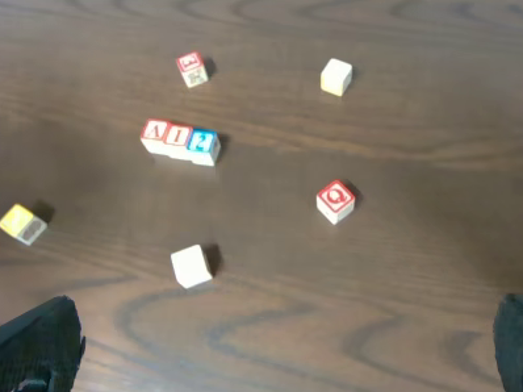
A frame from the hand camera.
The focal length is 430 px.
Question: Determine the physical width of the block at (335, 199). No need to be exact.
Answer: ~4 centimeters

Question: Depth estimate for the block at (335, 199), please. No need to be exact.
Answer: ~45 centimeters

